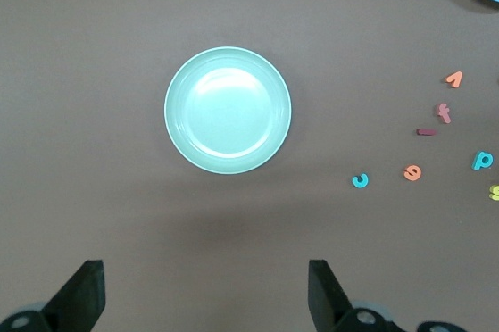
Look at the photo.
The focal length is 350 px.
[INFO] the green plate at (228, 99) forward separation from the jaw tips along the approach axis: 15.6 inches
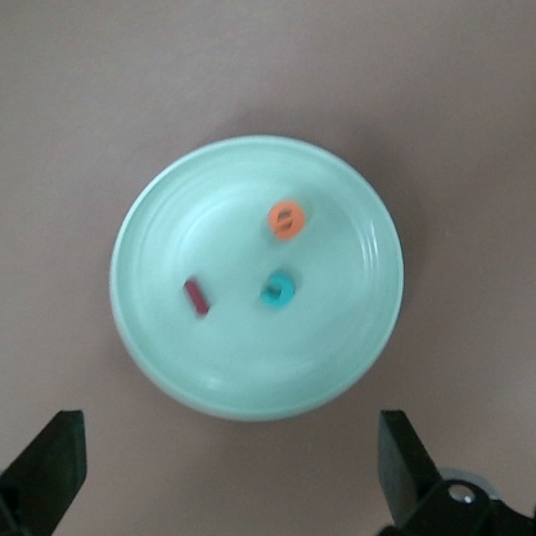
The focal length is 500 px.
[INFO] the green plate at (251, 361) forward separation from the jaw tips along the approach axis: 7.7 inches
